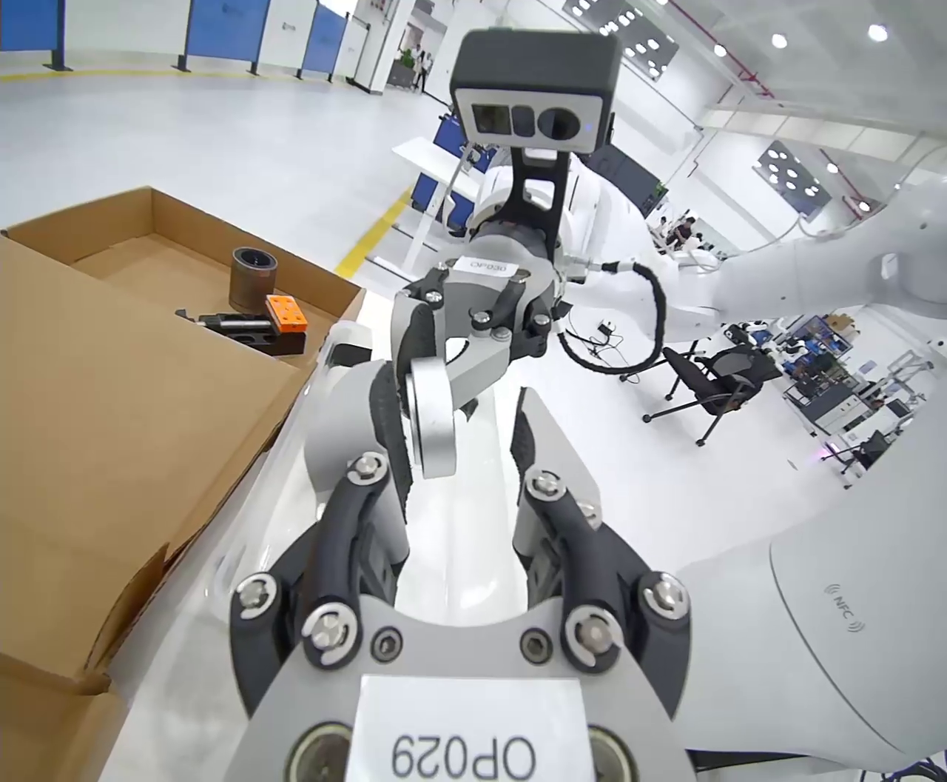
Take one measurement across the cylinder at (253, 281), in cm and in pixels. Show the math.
Actual span ≈ 5.1 cm
Edges: (230, 278), (274, 284)
Span in pixels = √((274 - 230)² + (284 - 278)²) = 44 px
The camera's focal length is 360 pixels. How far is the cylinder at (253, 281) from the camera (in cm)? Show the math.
Depth = focal length × actual span / span in pixels = 360 × 5.1 / 44 = 41.7 cm
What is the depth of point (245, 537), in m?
0.272
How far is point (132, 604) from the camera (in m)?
0.166
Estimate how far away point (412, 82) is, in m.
5.768
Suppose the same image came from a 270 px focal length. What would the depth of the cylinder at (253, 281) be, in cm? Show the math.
Depth = focal length × actual span / span in pixels = 270 × 5.1 / 44 = 31.3 cm
